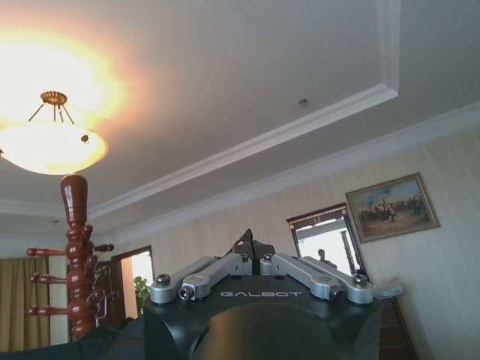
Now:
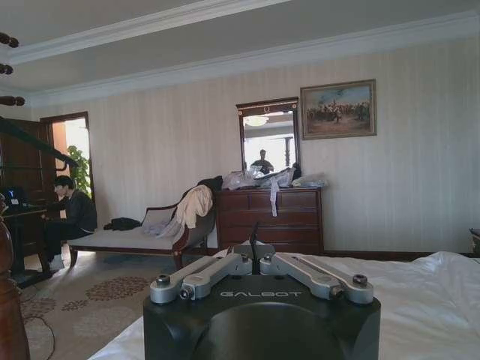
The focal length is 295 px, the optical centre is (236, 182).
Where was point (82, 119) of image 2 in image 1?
[146, 252]
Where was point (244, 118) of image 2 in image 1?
[297, 231]
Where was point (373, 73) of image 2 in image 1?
[415, 167]
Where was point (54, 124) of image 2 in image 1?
[122, 260]
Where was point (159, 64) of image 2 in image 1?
[210, 195]
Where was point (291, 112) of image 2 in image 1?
[342, 218]
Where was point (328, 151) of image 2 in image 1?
[392, 251]
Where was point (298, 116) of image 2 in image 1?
[351, 221]
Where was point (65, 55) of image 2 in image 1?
[132, 204]
